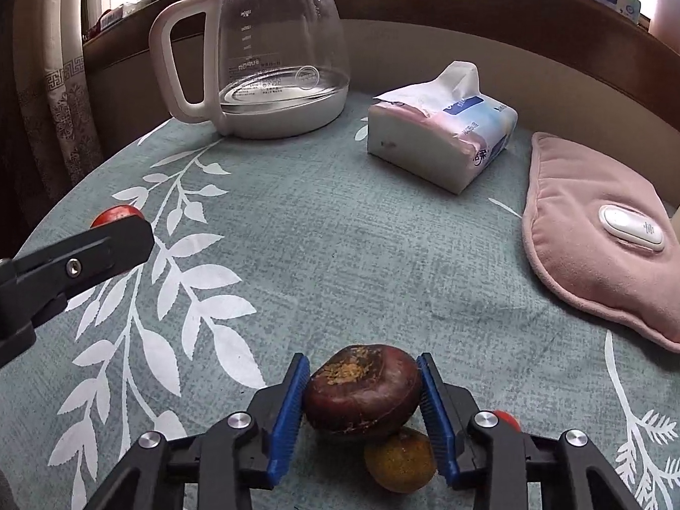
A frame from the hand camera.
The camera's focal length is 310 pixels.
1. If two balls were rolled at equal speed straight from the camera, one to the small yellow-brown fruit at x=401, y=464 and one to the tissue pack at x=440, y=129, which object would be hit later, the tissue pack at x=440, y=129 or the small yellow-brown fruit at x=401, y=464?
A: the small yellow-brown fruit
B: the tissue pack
B
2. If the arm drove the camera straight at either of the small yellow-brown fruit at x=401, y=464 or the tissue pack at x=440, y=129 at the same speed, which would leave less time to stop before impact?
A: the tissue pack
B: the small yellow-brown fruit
B
